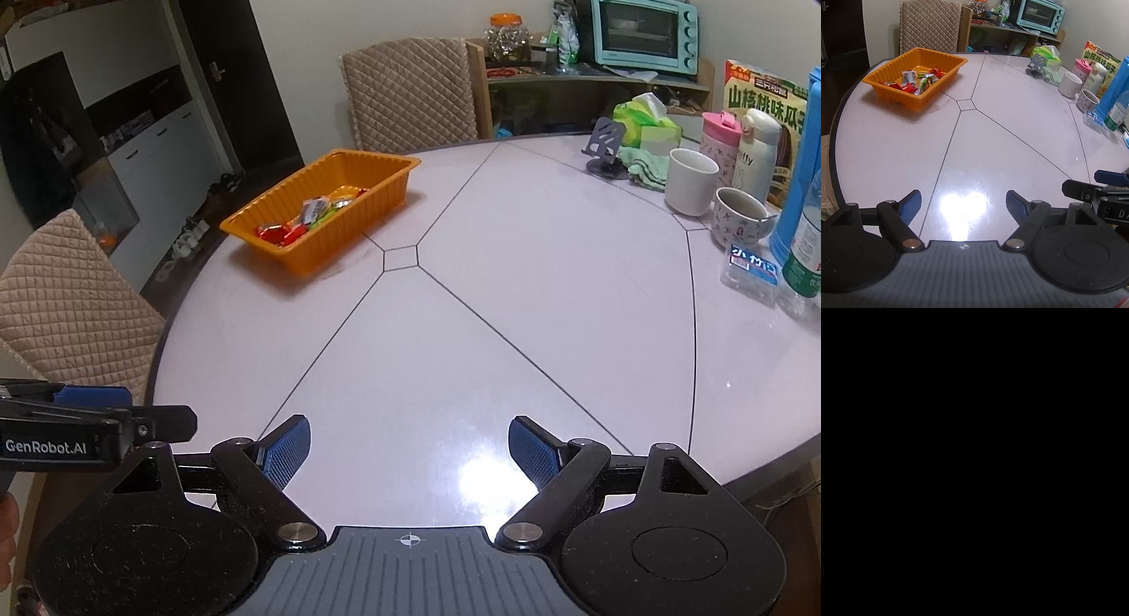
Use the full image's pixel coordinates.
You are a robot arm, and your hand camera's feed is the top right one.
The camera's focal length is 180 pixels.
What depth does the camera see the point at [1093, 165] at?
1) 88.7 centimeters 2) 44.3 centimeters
2
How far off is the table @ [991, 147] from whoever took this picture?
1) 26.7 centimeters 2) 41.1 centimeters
2
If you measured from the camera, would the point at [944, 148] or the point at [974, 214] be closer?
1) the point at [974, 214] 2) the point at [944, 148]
1
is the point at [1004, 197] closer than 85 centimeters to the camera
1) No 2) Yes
2
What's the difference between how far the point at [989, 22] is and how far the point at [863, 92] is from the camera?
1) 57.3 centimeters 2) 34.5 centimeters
1
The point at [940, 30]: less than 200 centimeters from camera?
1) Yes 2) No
1
